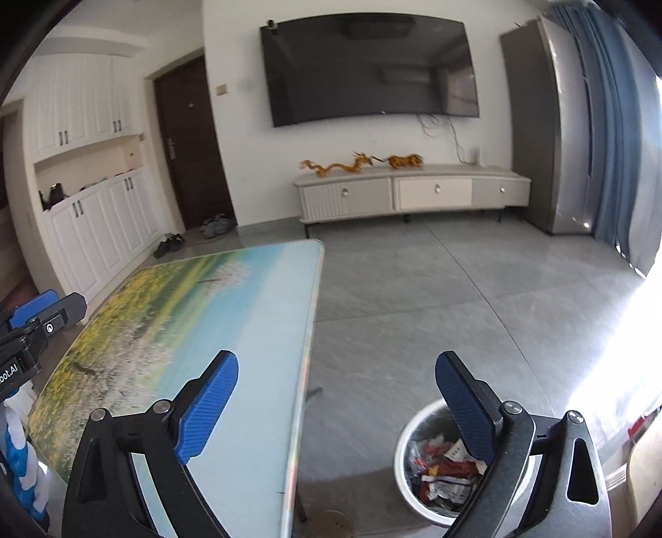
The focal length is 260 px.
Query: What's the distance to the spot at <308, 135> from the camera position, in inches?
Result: ~63.5 inches
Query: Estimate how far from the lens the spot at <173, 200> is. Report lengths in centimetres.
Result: ~240.8 centimetres
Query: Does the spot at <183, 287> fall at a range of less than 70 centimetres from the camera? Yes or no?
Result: Yes
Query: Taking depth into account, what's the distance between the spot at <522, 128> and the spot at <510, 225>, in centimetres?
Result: ~85.2 centimetres
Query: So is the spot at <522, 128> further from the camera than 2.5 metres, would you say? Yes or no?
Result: No
